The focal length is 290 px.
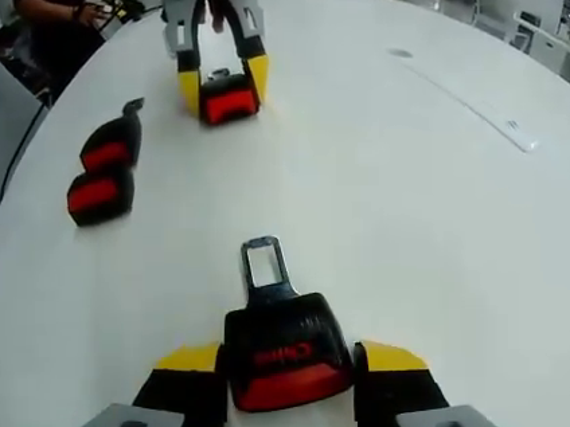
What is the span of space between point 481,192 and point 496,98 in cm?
23.8

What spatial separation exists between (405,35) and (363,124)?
0.439 metres

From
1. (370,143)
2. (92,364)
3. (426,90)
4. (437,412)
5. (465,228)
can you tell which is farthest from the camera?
(426,90)

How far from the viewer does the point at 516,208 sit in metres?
0.168

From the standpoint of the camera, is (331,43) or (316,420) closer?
(316,420)

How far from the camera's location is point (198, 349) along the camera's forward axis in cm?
9.8

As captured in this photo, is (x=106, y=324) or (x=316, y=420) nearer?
(x=316, y=420)

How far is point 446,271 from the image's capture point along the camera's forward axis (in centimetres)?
14.2

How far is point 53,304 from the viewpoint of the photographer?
14.2 cm

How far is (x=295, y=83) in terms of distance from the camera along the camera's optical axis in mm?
309

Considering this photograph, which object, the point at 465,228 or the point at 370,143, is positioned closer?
the point at 465,228

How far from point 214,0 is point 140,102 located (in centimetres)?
16.6

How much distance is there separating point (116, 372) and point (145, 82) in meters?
0.421

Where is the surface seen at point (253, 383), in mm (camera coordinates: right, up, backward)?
(-12, -66, -96)

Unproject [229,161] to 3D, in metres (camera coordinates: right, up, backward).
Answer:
(-0.044, 0.041, -0.218)

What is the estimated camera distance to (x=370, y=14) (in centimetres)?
64.3

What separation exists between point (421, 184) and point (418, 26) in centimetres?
67.3

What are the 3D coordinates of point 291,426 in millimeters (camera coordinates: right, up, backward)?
(3, -93, -99)

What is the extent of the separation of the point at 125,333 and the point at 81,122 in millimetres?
350

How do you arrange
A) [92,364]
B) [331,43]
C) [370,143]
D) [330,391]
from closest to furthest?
[330,391]
[92,364]
[370,143]
[331,43]

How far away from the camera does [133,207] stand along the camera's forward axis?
195 mm

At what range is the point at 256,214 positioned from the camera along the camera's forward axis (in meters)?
0.181

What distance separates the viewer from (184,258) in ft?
0.532
